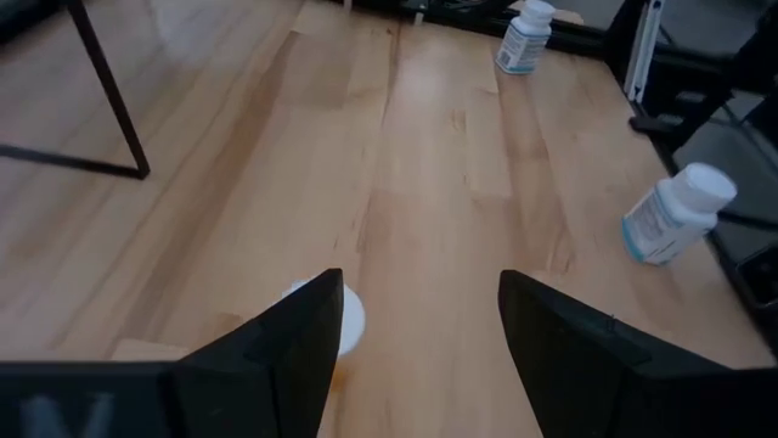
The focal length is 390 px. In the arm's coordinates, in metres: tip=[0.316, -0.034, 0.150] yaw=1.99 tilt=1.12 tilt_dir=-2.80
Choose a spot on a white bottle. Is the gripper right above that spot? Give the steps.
White bottle: at (671, 218)
Where the gripper would land: below the picture
Gap right in the picture ≈ 0.236 m
Gap up in the picture ≈ 0.161 m
Picture right, in the arm's axes = (cos(yaw), sin(yaw)) = (cos(1.99), sin(1.99)) = (-0.407, 0.913)
Picture up, in the arm's axes = (-sin(yaw), cos(yaw)) = (-0.913, -0.407)
Move = gap right × picture right + gap up × picture up = 0.236 × (-0.407, 0.913) + 0.161 × (-0.913, -0.407) = (-0.243, 0.150) m
New position = tip + move = (0.316, -0.034) + (-0.243, 0.150) = (0.073, 0.116) m
Length of the move = √((-0.243)² + 0.150²) = 0.286 m
Lined up (within 0.02 m)? 0.286 ≥ 0.02, so no
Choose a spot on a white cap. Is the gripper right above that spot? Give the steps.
White cap: at (703, 187)
Where the gripper would land: below the picture
Gap right in the picture ≈ 0.242 m
Gap up in the picture ≈ 0.165 m
Picture right, in the arm's axes = (cos(yaw), sin(yaw)) = (cos(1.99), sin(1.99)) = (-0.407, 0.913)
Picture up, in the arm's axes = (-sin(yaw), cos(yaw)) = (-0.913, -0.407)
Move = gap right × picture right + gap up × picture up = 0.242 × (-0.407, 0.913) + 0.165 × (-0.913, -0.407) = (-0.249, 0.154) m
New position = tip + move = (0.316, -0.034) + (-0.249, 0.154) = (0.067, 0.120) m
Length of the move = √((-0.249)² + 0.154²) = 0.293 m
Lined up (within 0.02 m)? 0.293 ≥ 0.02, so no
